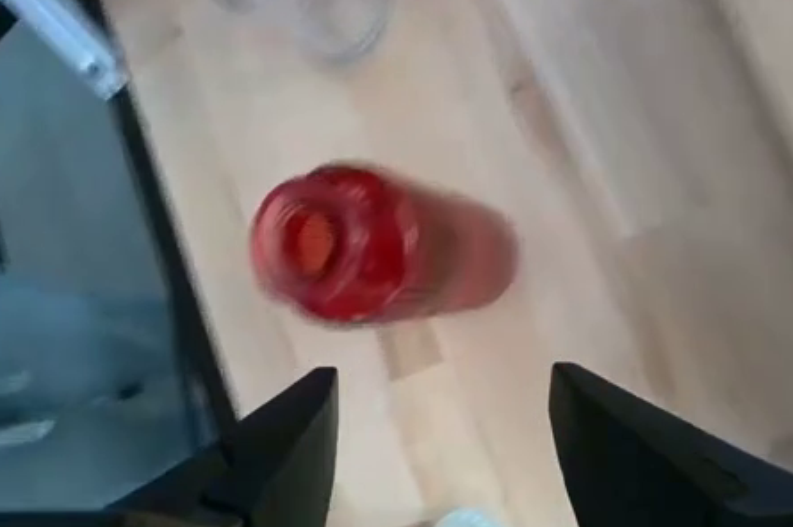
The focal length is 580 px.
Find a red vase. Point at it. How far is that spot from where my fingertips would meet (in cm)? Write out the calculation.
Where the fingertips would meet: pixel (446, 389), depth ≈ 10.9 cm
Red vase: pixel (376, 248), depth ≈ 15.6 cm
Ahead = object depth - fingertip depth = 15.6 - 10.9 = 4.7 cm
Right of the fingertips ≈ -1.4 cm
Down from the fingertips ≈ -3.0 cm
Straight-line distance = √(ahead² + right² + down²) = √(4.7² + (-1.4)² + (-3.0)²) = 5.7 cm
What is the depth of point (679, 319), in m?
0.234
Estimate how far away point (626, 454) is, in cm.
7.7
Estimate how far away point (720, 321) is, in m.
0.228
